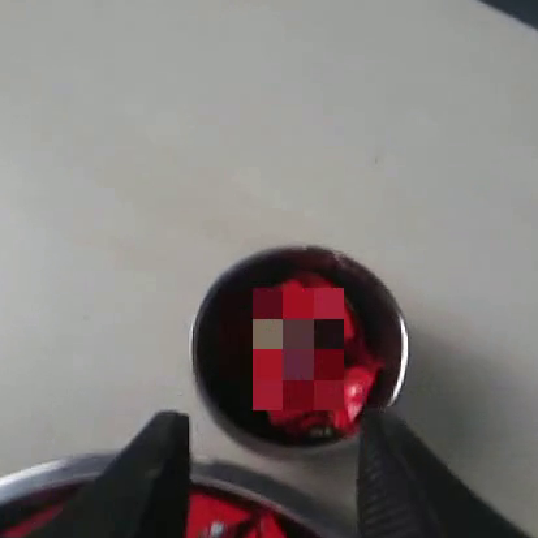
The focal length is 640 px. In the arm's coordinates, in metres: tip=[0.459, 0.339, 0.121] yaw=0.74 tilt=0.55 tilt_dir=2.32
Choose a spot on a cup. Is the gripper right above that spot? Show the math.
Cup: pixel (207, 379)
Where the gripper would land: (273, 438)
Offset right in the image ≈ -0.020 m
Offset up in the image ≈ 0.017 m
Image right, in the arm's axes = (cos(yaw), sin(yaw)) = (cos(0.74), sin(0.74)) = (0.738, 0.674)
Image up, in the arm's axes = (-sin(yaw), cos(yaw)) = (-0.674, 0.738)
Move = offset right × image right + offset up × image up = -0.020 × (0.738, 0.674) + 0.017 × (-0.674, 0.738) = (-0.026, -0.001) m
Goal = tip + move = (0.459, 0.339) + (-0.026, -0.001) = (0.433, 0.338) m
Distance to move = √((-0.026)² + (-0.001)²) = 0.026 m
Lined up (within 0.02 m)? 0.026 ≥ 0.02, so no
